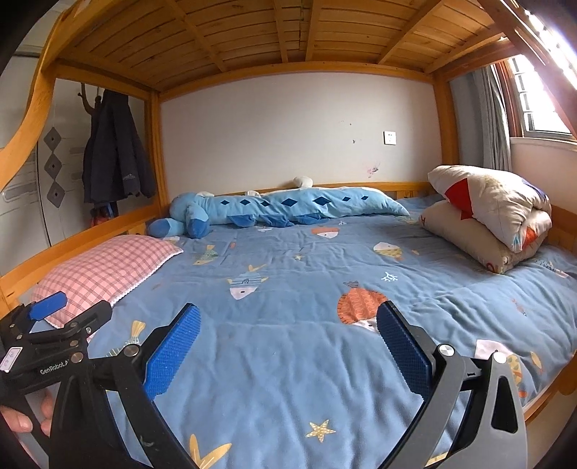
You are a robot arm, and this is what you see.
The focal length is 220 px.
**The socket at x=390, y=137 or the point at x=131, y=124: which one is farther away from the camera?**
socket at x=390, y=137

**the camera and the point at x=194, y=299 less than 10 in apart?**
no

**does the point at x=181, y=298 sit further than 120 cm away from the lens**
no

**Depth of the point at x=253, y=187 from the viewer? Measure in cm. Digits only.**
135.0

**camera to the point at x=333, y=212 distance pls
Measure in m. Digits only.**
1.176

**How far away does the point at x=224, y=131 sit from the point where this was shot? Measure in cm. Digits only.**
124.2

